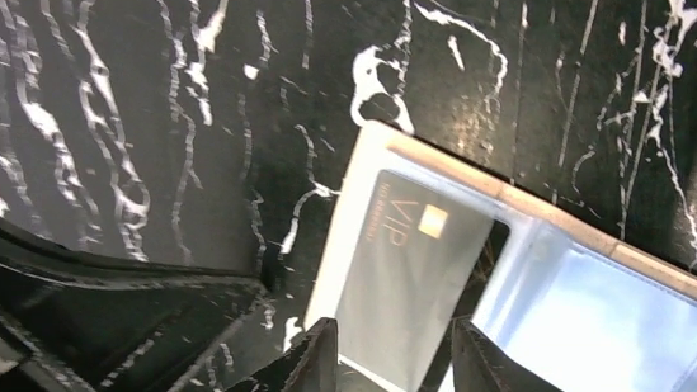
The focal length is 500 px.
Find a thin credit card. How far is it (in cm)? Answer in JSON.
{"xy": [415, 265], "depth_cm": 20.0}
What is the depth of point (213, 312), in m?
0.21
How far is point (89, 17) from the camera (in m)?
0.24
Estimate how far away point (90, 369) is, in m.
0.18
